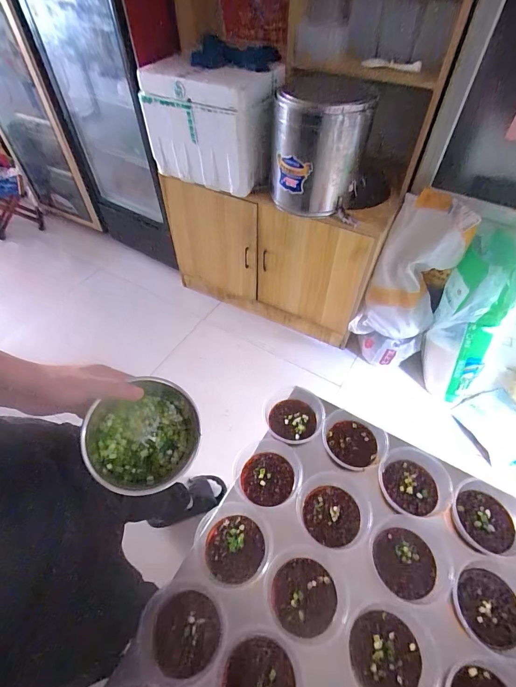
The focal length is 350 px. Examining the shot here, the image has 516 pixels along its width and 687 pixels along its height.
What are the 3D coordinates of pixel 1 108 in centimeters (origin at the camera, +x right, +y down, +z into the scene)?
(-111.7, -102.5, 151.4)

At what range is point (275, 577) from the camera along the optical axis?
0.500m

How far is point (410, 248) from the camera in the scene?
135.0 cm

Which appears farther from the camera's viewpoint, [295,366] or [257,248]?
[295,366]

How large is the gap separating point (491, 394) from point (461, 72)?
1196 mm

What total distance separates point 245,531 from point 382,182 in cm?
120.2

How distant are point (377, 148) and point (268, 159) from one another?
359 millimetres

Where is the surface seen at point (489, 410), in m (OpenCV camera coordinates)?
(0.963, 0.280, 1.446)

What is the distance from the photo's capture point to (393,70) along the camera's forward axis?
0.902m

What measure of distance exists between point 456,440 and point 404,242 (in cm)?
81.9

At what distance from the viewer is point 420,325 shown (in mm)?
1444

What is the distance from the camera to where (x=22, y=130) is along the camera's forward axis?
1568mm

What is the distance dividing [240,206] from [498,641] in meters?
1.342

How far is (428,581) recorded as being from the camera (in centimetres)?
50.0

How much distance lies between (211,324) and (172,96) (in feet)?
3.680

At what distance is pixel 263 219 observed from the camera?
1353 millimetres

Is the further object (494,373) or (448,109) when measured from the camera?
(494,373)

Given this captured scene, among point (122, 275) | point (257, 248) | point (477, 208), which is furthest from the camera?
point (122, 275)

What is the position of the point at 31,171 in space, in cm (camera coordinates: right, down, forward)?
(-118.8, -90.6, 182.6)

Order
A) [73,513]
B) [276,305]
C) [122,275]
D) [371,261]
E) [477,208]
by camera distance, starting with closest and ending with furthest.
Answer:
[73,513], [477,208], [371,261], [276,305], [122,275]

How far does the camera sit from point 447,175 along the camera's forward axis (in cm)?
125.8

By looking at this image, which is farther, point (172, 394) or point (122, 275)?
point (122, 275)

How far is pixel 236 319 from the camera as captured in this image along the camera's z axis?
74.26 inches
